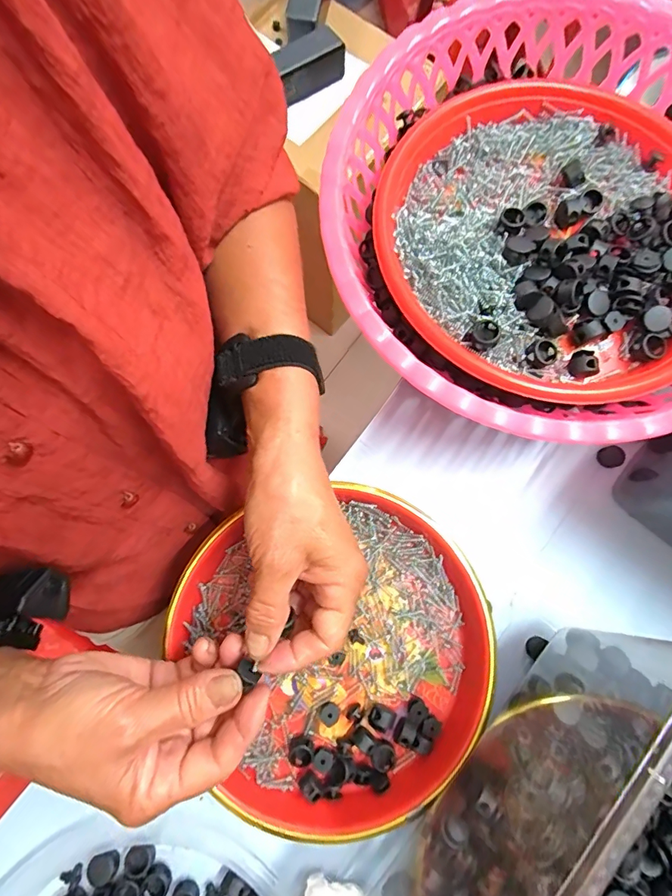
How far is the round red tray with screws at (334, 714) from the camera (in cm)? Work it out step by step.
Opposite edges: (336, 482), (336, 841)
Physical size ~ 25.3 cm
Size in pixels = 841 - 482 = 359 px
Focal length ~ 430 px
Depth = focal length * physical size / size in pixels = 430 * 25.3 / 359 = 30.3 cm
